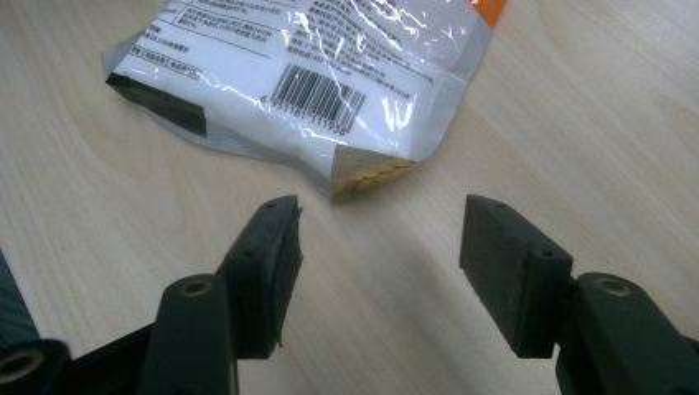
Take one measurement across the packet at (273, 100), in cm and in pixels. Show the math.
Real size: about 14.1 cm
Edge pixels: (129, 100), (460, 100)
Size in the image = 460 - 129 = 331 px
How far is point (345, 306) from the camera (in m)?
0.132
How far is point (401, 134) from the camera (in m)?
0.128
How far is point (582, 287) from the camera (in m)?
0.065
